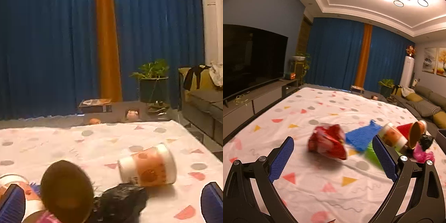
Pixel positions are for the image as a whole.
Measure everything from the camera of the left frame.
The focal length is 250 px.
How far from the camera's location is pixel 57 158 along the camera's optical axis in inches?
20.76

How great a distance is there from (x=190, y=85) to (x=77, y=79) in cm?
152.8

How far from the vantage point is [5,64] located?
3.292m

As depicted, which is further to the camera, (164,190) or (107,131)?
(107,131)

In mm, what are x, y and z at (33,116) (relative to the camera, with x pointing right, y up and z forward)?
(-1123, -68, 3455)

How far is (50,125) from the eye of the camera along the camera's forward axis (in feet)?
10.052

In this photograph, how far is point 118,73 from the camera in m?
3.406

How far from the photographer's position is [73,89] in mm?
3430

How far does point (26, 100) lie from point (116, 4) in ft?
6.076

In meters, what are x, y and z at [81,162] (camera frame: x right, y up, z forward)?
(-0.062, -0.106, 0.505)

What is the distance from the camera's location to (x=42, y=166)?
19.36 inches

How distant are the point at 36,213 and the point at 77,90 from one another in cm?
322.8

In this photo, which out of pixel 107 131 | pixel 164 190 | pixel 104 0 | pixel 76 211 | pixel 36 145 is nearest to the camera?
pixel 76 211

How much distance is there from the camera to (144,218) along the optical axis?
317mm

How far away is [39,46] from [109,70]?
1039 millimetres

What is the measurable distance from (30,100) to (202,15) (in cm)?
281.2

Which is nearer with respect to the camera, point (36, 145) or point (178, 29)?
point (36, 145)

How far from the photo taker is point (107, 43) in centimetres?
331.6

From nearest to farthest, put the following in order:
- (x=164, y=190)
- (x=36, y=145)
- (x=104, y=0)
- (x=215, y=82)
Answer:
(x=164, y=190) < (x=36, y=145) < (x=215, y=82) < (x=104, y=0)

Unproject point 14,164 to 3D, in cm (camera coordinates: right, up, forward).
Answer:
(-21.2, -11.4, 50.4)

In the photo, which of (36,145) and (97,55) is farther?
(97,55)

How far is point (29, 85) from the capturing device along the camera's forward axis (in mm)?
3373

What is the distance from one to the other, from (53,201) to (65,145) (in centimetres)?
33.3
